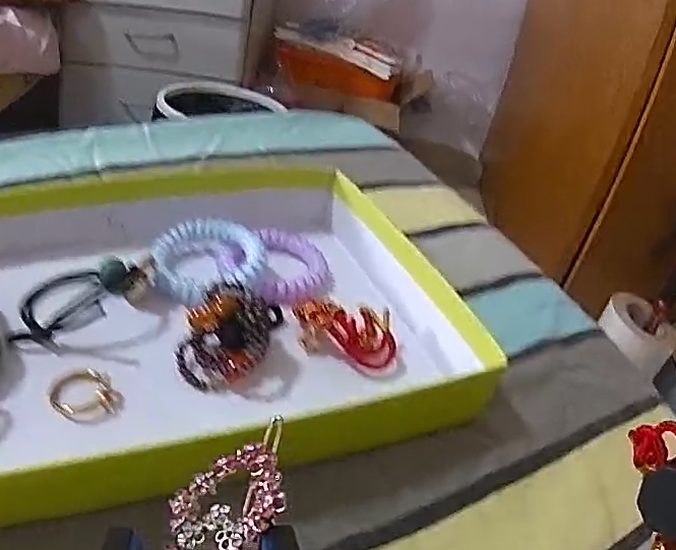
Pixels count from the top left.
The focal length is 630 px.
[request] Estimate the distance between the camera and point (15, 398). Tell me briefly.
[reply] 20.1 cm or so.
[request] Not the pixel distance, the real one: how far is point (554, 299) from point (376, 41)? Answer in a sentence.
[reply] The distance is about 138.1 cm.
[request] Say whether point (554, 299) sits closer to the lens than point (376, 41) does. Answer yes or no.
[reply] yes
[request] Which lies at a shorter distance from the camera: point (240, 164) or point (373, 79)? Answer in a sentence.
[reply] The nearer one is point (240, 164).
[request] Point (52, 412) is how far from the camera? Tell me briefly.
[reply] Somewhere near 20.1 cm.
